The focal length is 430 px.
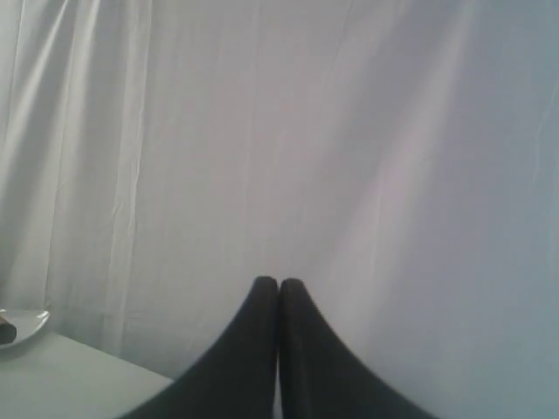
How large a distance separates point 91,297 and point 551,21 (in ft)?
2.98

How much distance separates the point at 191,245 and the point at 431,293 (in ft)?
1.35

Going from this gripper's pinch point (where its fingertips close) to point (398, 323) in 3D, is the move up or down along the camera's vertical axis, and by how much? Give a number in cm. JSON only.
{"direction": "down", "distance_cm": 17.0}

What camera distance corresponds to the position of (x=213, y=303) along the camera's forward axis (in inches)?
30.22

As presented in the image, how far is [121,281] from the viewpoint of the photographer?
843mm

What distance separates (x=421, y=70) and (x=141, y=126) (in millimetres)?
498

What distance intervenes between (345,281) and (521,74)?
388mm

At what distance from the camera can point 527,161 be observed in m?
0.59

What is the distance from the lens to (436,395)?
631mm

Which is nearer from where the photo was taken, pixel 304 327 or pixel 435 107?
pixel 304 327

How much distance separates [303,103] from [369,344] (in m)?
0.39

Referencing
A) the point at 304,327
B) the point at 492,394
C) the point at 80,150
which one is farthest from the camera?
the point at 80,150

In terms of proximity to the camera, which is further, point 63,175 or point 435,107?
point 63,175

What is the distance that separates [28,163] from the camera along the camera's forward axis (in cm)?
90.8

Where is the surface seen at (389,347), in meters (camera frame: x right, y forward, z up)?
(0.168, 0.656, -0.240)

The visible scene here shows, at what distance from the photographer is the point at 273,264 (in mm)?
725

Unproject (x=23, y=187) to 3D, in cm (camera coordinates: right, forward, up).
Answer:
(-53.9, 91.8, 0.5)

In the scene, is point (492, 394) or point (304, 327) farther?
point (492, 394)

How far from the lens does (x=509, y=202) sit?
0.60 metres

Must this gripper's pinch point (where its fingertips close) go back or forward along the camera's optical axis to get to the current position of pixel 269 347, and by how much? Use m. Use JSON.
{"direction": "back", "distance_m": 0.039}

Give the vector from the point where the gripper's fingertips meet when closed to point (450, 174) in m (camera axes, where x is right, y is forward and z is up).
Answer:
(0.249, 0.508, 0.054)

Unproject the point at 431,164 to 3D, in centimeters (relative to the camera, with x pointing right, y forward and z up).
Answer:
(22.4, 63.7, 3.7)

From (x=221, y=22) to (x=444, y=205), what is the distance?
46.8 centimetres

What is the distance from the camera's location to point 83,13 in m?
0.85

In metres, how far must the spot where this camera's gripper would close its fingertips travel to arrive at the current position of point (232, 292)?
0.66

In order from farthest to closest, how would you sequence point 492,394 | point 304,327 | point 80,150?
point 80,150
point 492,394
point 304,327

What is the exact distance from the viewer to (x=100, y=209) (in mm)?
854
